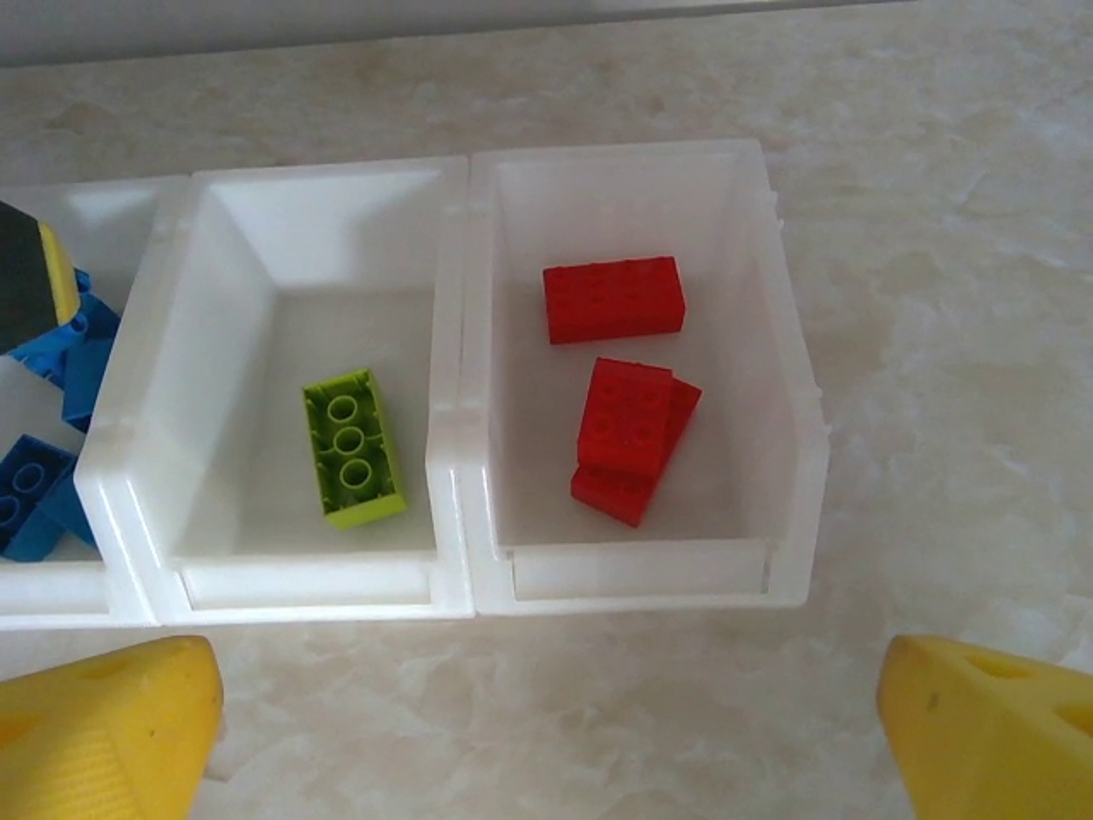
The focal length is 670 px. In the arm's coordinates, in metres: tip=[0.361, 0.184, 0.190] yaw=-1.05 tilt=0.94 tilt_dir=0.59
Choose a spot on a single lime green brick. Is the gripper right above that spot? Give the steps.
Single lime green brick: at (354, 448)
Spot straight below the gripper: (589, 735)
Offset right in the picture: about -0.099 m
Offset up in the picture: about 0.113 m
Picture right, in the arm's axes = (cos(yaw), sin(yaw)) = (cos(-1.05), sin(-1.05)) = (0.498, -0.867)
Picture up, in the arm's axes = (-sin(yaw), cos(yaw)) = (0.867, 0.498)
Move = offset right * picture right + offset up * picture up = -0.099 * (0.498, -0.867) + 0.113 * (0.867, 0.498) = (0.049, 0.142) m
Target = tip + move = (0.361, 0.184) + (0.049, 0.142) = (0.410, 0.326) m
Distance to move = sqrt(0.049^2 + 0.142^2) = 0.150 m
Lined up (within 0.02 m)? 0.150 >= 0.02, so no
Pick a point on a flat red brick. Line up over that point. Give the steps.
Flat red brick: at (613, 299)
Spot straight below the gripper: (589, 735)
Offset right in the picture: about 0.018 m
Offset up in the picture: about 0.181 m
Picture right, in the arm's axes = (cos(yaw), sin(yaw)) = (cos(-1.05), sin(-1.05)) = (0.498, -0.867)
Picture up, in the arm's axes = (-sin(yaw), cos(yaw)) = (0.867, 0.498)
Move = offset right * picture right + offset up * picture up = 0.018 * (0.498, -0.867) + 0.181 * (0.867, 0.498) = (0.166, 0.075) m
Target = tip + move = (0.361, 0.184) + (0.166, 0.075) = (0.527, 0.259) m
Distance to move = sqrt(0.166^2 + 0.075^2) = 0.182 m
Lined up to begin with (within 0.02 m)? 0.182 >= 0.02, so no
